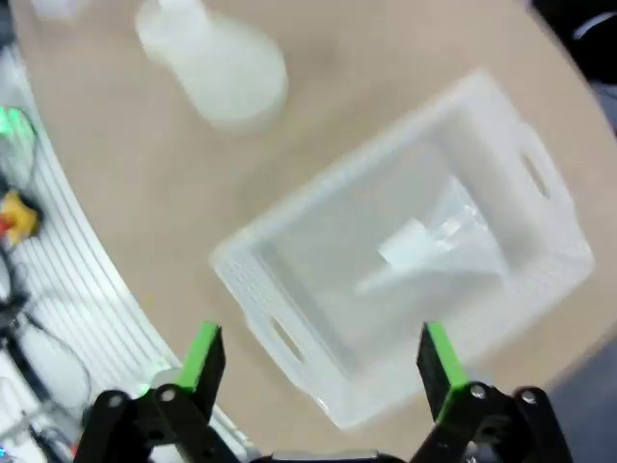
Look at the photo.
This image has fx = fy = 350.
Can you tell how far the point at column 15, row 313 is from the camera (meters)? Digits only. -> 0.563
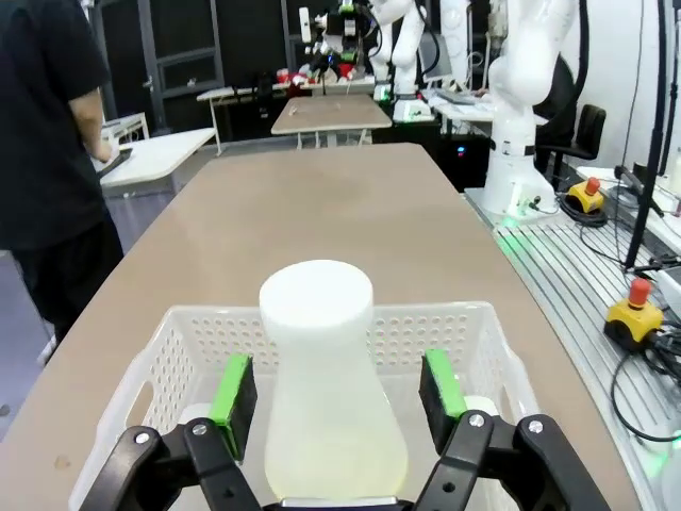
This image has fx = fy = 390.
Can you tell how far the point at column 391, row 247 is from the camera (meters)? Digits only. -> 0.542
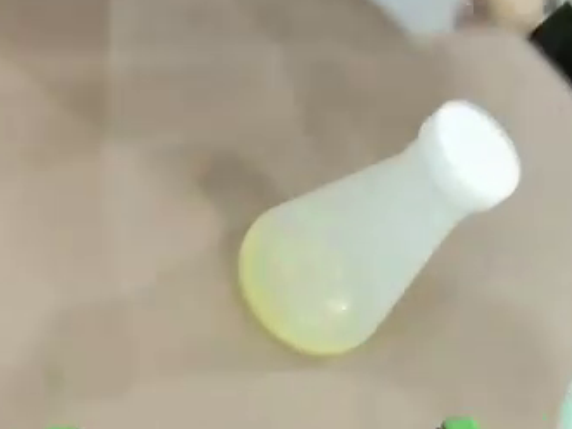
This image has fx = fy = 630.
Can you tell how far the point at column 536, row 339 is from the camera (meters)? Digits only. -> 0.505
